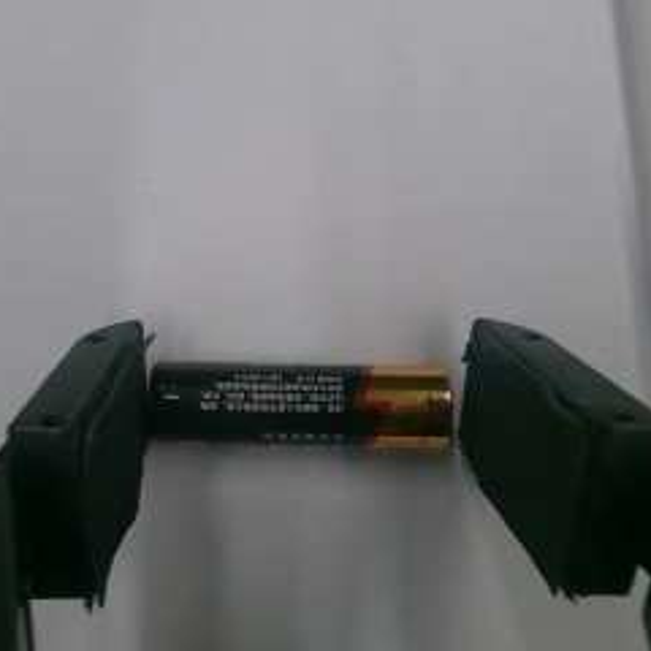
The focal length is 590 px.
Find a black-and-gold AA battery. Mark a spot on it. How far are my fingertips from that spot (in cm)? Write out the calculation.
Where the fingertips would meet: pixel (300, 360), depth: about 11.2 cm
Black-and-gold AA battery: pixel (375, 408), depth: about 9.5 cm
Ahead = object depth - fingertip depth = 9.5 - 11.2 = -1.7 cm
Right of the fingertips: about 1.1 cm
Down from the fingertips: about 0.7 cm
Distance = sqrt(ahead^2 + right^2 + down^2) = sqrt((-1.7)^2 + 1.1^2 + 0.7^2) = 2.1 cm
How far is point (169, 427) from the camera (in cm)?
9.6
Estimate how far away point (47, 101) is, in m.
0.120
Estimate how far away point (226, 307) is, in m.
0.112
